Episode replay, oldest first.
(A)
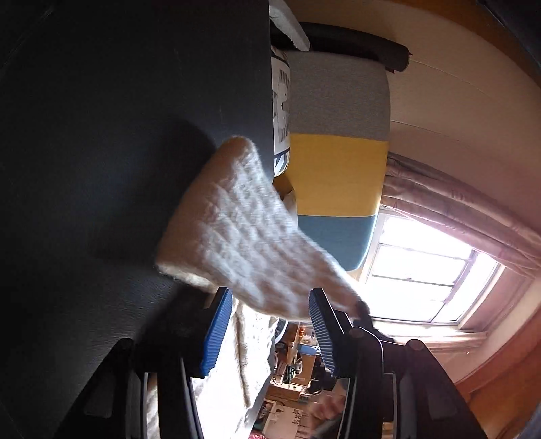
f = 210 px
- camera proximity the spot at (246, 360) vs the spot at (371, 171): the spot at (246, 360)
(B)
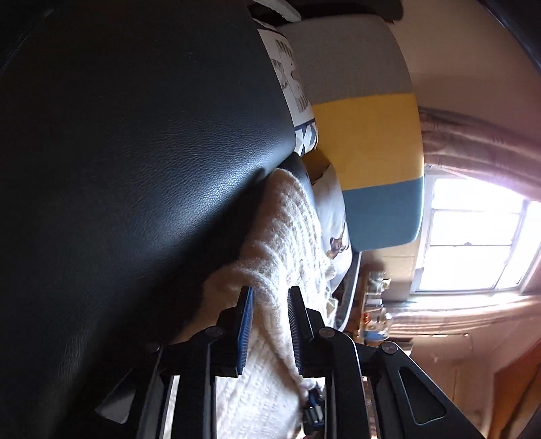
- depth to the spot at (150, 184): 0.096 metres
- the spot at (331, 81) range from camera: 0.596 metres
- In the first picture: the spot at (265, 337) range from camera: 0.431 metres
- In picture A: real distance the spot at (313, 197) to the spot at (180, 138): 0.843 metres
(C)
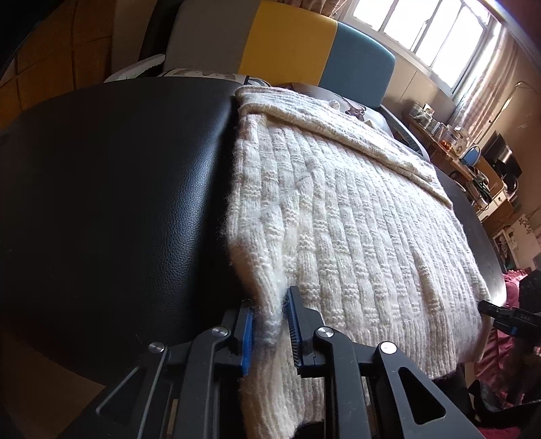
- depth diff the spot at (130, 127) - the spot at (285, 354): 0.102 metres
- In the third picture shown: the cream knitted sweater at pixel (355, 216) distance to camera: 0.177 metres
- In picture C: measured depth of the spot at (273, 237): 0.137 metres
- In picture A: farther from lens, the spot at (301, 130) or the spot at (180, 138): the spot at (301, 130)
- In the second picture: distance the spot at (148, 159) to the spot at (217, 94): 0.089 metres
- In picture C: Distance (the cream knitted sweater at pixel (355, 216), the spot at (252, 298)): 0.121 metres
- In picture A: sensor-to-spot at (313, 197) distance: 0.929 metres
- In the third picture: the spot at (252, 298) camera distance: 0.112 metres
